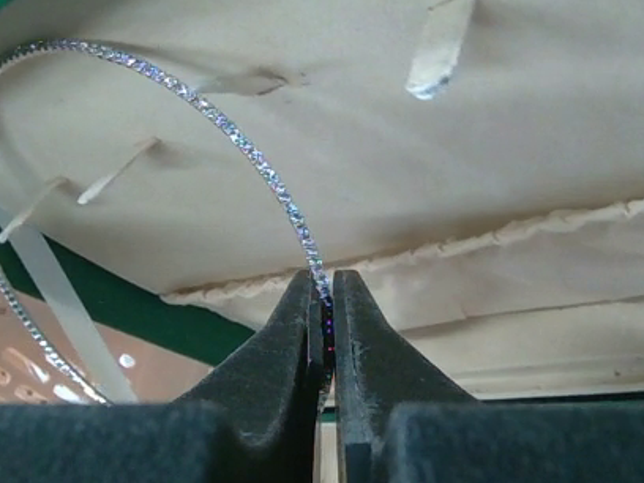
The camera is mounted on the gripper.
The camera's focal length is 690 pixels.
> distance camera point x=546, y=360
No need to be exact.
Approximately 20 cm
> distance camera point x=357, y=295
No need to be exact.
Approximately 12 cm
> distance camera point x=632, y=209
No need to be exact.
Approximately 14 cm
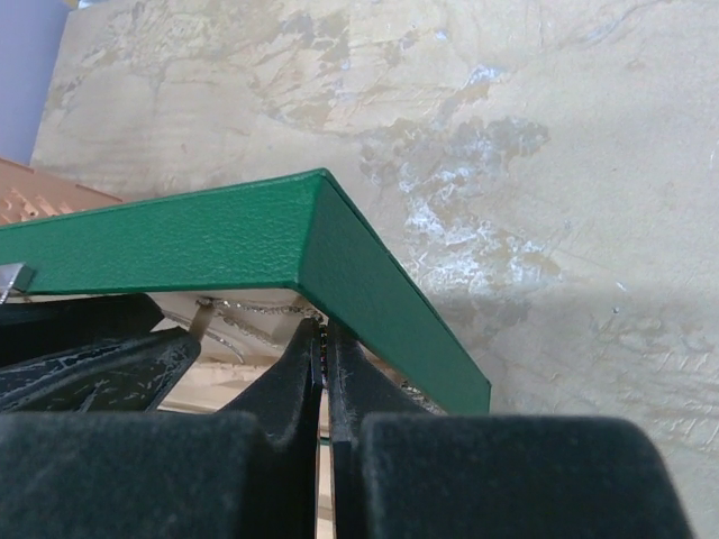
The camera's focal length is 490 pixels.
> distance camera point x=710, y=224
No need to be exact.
Approximately 25 cm
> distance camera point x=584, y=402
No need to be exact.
Approximately 26 cm
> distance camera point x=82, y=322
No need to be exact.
Approximately 15 cm
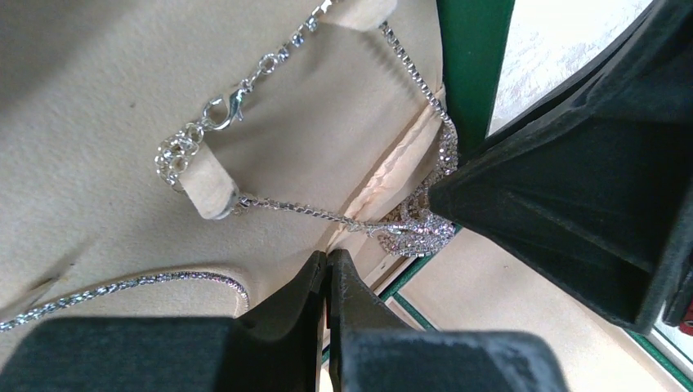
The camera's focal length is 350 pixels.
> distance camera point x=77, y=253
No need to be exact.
Approximately 7 cm
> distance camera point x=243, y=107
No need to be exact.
Approximately 7 cm
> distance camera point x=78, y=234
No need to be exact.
Approximately 7 cm
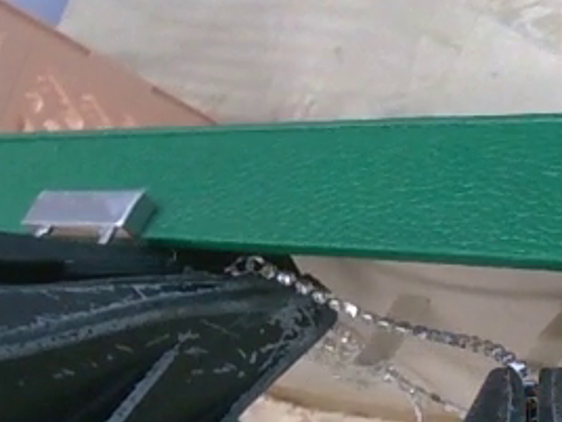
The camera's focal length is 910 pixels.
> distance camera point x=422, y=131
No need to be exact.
Approximately 16 cm
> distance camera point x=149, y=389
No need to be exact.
Approximately 17 cm
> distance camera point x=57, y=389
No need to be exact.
Approximately 16 cm
